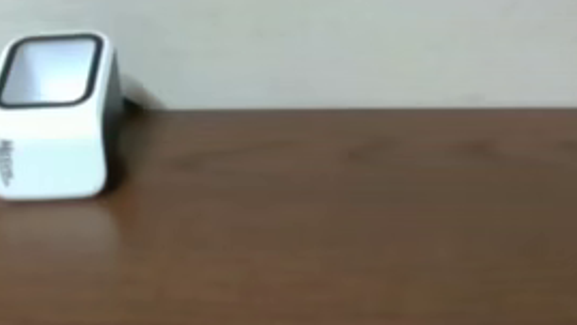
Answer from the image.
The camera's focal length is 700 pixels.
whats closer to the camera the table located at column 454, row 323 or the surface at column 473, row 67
The table located at column 454, row 323.
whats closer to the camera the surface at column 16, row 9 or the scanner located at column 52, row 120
The scanner located at column 52, row 120.
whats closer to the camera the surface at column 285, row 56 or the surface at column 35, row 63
The surface at column 35, row 63.
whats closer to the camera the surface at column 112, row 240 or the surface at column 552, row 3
The surface at column 112, row 240.
